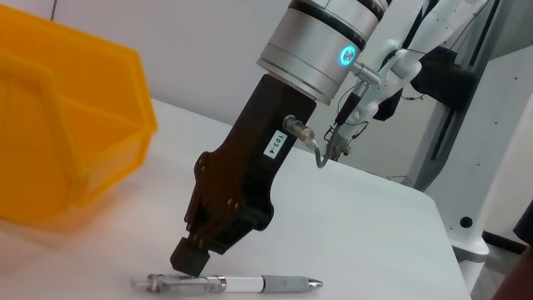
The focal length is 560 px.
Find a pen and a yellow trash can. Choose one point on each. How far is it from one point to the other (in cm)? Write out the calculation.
Pen: pixel (157, 282), depth ≈ 38.4 cm
Yellow trash can: pixel (79, 120), depth ≈ 49.0 cm
Offset in the image plane ≈ 14.4 cm
Depth offset = 49.0 − 38.4 = 10.6 cm
Distance = √(offset in the image plane² + depth offset²) = √(14.4² + 10.6²) = 17.9 cm
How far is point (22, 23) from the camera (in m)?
0.483
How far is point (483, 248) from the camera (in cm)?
204.0
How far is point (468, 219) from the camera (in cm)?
201.3
